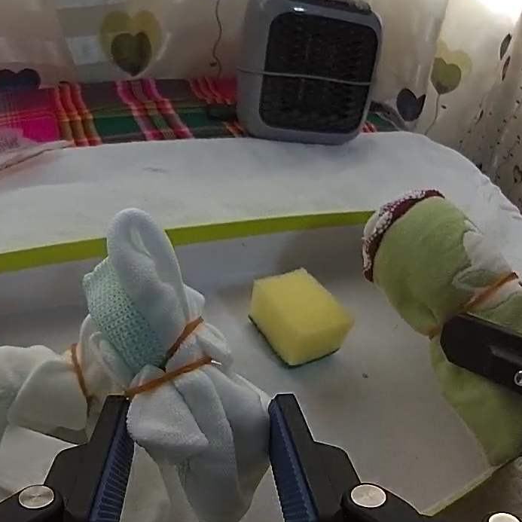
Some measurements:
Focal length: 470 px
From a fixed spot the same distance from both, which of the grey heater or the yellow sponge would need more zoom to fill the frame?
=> The yellow sponge.
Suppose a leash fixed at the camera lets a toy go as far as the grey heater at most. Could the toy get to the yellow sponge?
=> Yes.
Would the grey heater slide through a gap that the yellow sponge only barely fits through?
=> No.
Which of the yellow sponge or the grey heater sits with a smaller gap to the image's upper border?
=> The grey heater.
